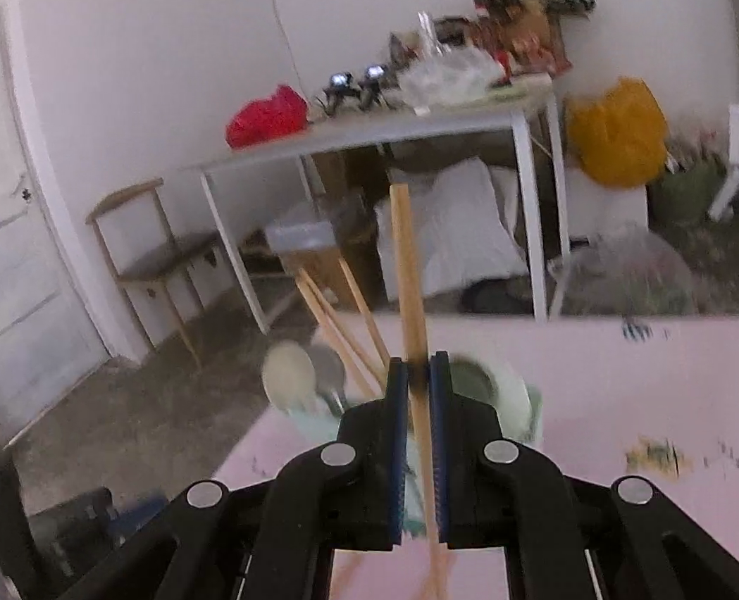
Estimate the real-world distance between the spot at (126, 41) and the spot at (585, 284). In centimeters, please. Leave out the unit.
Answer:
216
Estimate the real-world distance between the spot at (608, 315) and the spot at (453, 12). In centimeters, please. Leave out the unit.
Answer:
161
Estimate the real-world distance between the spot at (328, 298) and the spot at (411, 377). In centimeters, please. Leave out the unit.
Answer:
149
